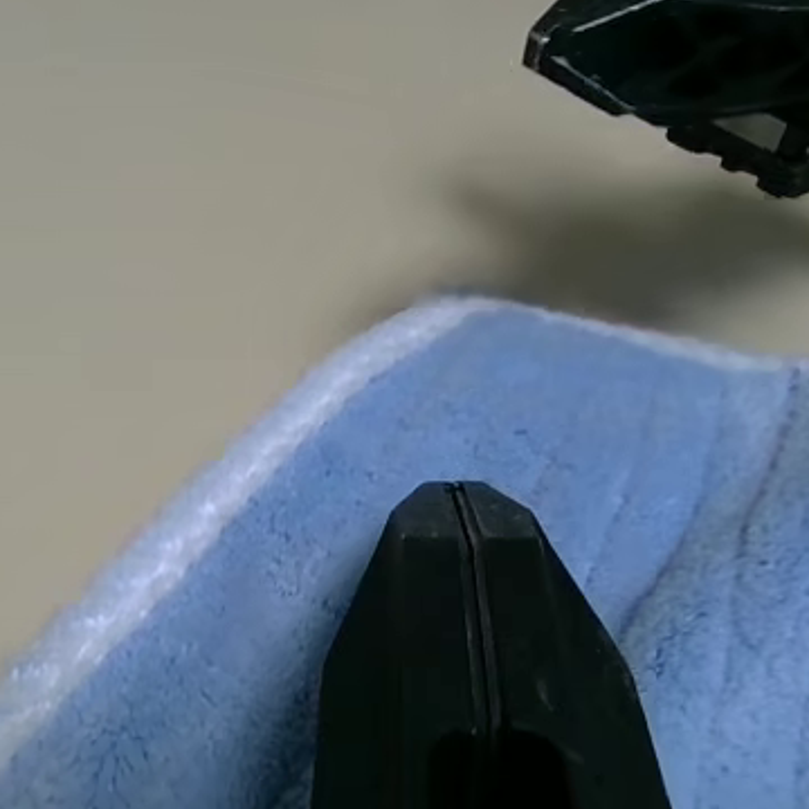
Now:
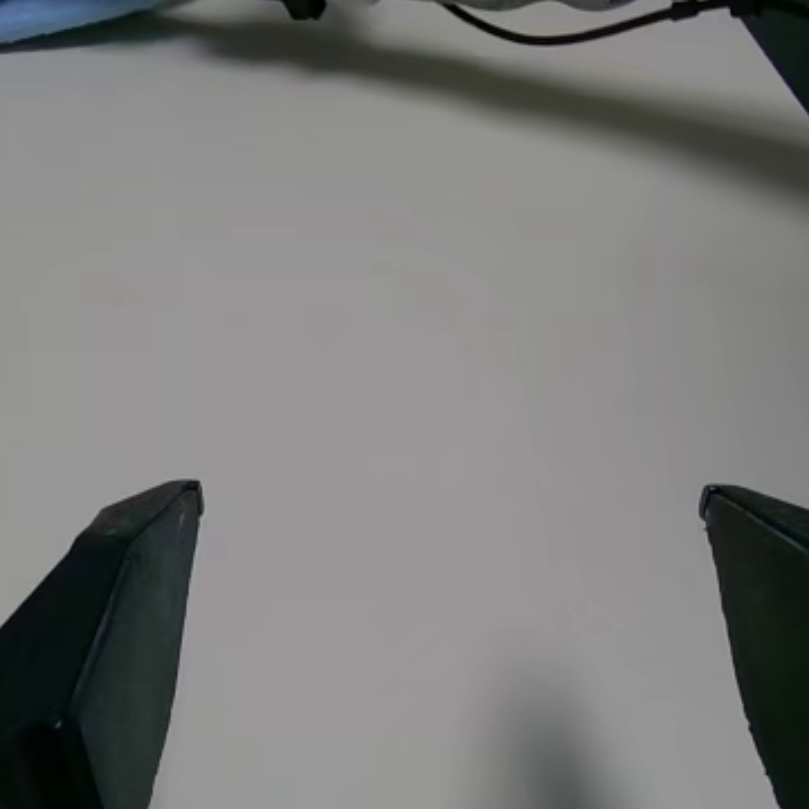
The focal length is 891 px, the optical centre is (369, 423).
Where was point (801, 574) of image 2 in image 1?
on the gripper
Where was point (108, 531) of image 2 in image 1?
on the gripper
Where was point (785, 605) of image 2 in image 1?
on the gripper
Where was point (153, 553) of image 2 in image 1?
on the gripper
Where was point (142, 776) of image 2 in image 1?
on the gripper
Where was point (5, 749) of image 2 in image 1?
on the gripper
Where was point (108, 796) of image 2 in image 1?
on the gripper
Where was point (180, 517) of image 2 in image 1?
on the gripper
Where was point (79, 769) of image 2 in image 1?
on the gripper
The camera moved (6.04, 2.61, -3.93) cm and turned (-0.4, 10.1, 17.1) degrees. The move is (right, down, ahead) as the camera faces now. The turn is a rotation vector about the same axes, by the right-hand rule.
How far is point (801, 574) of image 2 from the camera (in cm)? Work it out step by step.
Same point in image 1: it moves with the camera, so can't triangulate
Depth ≈ 9.5 cm
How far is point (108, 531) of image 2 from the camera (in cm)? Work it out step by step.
Same point in image 1: it moves with the camera, so can't triangulate
Depth ≈ 10.4 cm
